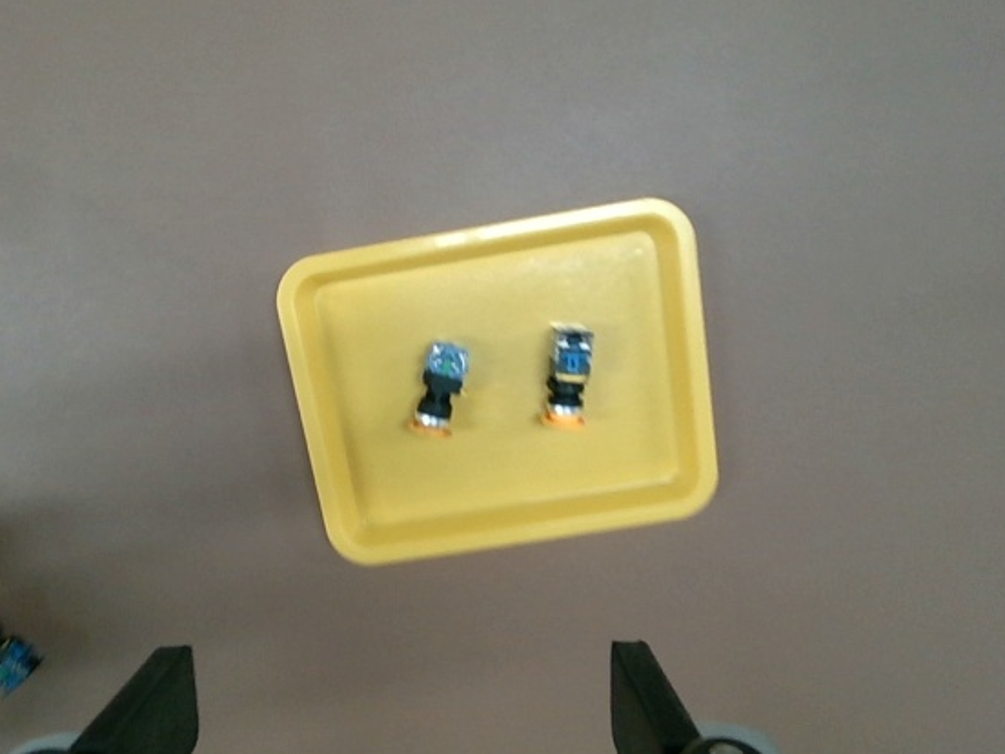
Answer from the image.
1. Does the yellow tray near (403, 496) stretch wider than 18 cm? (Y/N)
Y
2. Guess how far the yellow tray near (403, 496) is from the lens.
629 mm
